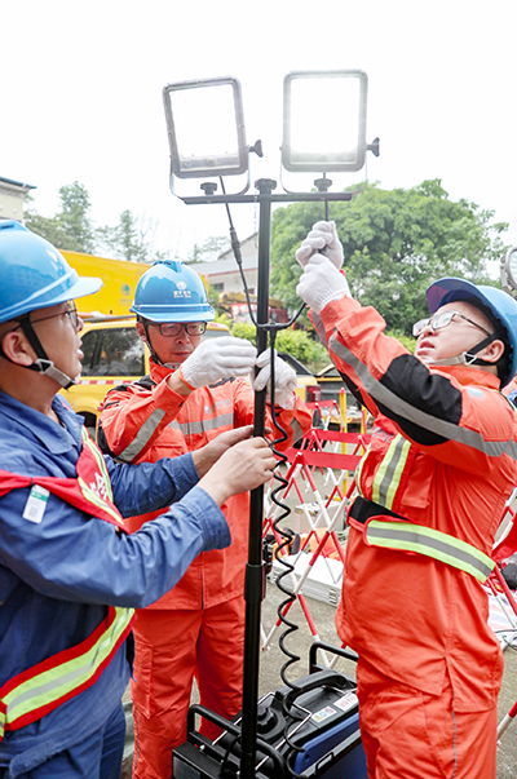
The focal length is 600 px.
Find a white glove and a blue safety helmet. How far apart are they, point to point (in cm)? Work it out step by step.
White glove: at (219, 361), depth ≈ 143.1 cm
Blue safety helmet: at (172, 295), depth ≈ 183.0 cm
Difference across the image ≈ 27.6 cm
Depth difference = 183.0 − 143.1 = 39.9 cm
Distance = √(difference across the image² + depth difference²) = √(27.6² + 39.9²) = 48.5 cm
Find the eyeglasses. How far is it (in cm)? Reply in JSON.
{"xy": [442, 322], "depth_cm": 150.1}
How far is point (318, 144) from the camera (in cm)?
120.4
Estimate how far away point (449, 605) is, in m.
1.32
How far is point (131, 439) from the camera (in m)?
1.65
